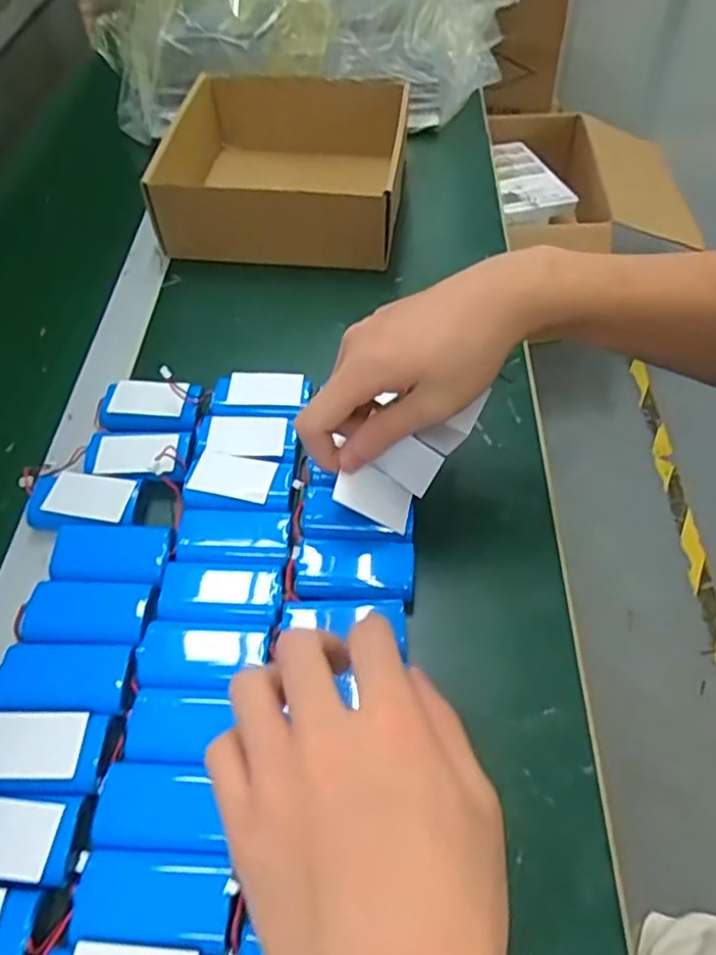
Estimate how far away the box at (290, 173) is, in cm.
61.7
